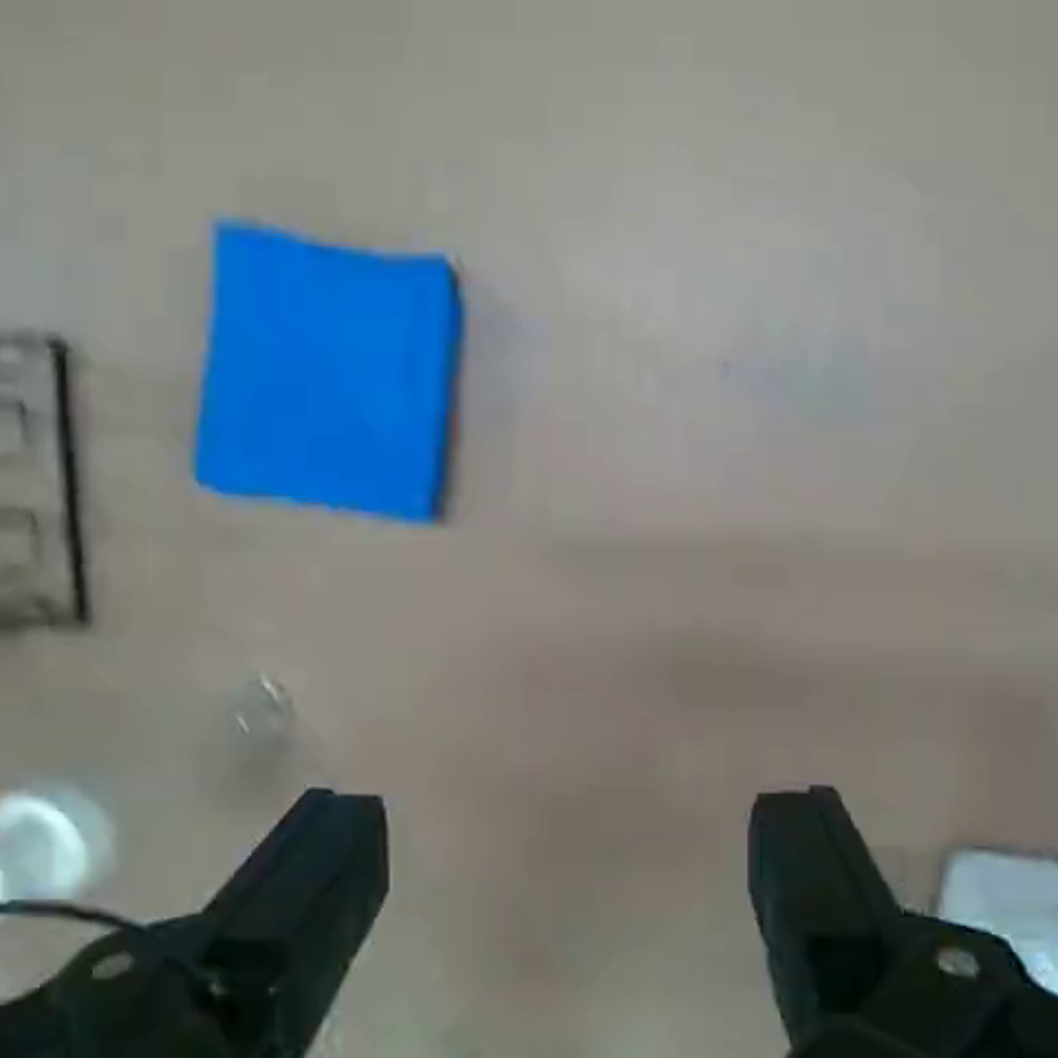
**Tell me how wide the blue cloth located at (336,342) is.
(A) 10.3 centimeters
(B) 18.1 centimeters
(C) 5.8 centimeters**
B

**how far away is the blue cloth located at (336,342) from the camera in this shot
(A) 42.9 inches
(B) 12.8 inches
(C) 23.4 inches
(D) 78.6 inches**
C

